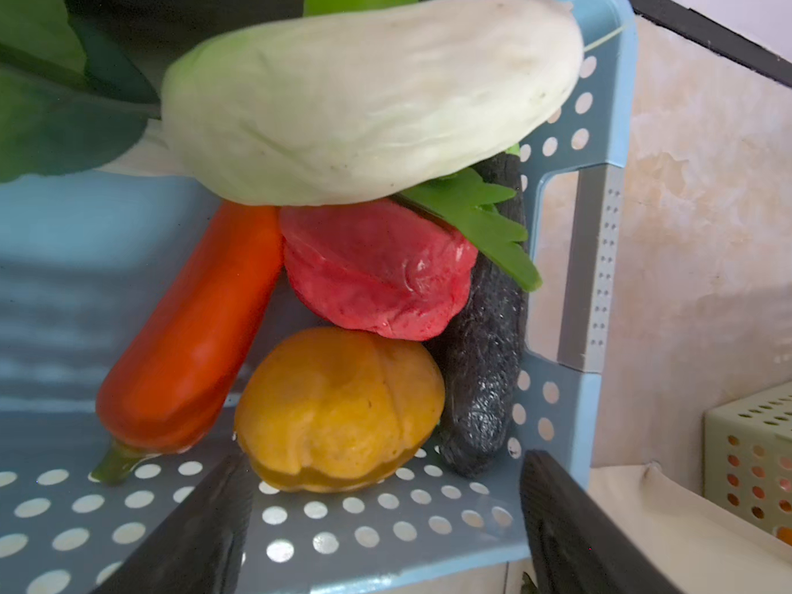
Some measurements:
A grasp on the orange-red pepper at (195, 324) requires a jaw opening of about 1.4 in.
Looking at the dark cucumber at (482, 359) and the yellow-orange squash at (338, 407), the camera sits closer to the yellow-orange squash.
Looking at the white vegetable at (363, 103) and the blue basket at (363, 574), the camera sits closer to the white vegetable.
